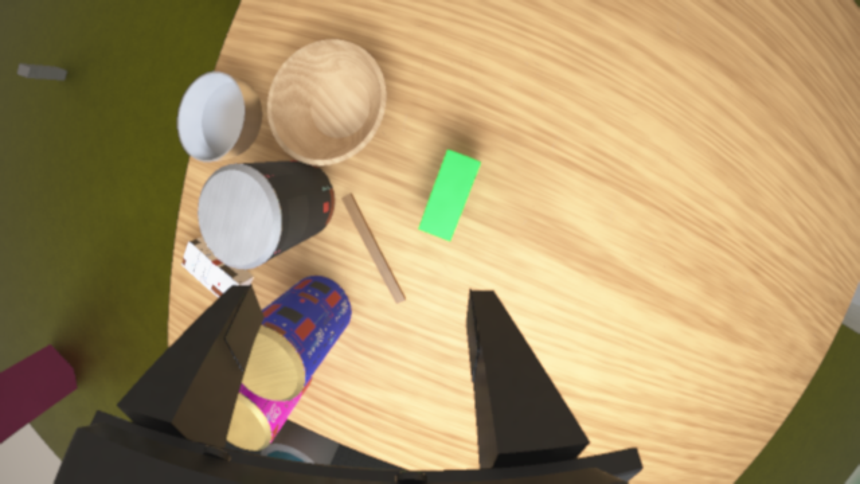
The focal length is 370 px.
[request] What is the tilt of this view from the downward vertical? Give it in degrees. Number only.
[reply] 14
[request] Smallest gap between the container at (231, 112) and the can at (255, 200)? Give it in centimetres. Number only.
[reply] 4
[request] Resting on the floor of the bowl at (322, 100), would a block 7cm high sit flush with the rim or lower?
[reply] No.
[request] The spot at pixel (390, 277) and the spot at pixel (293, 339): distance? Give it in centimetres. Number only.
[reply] 12
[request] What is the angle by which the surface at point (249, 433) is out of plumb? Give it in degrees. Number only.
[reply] 90
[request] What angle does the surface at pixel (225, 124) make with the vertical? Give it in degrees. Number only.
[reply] 90
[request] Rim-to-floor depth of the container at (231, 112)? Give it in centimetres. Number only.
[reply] 3
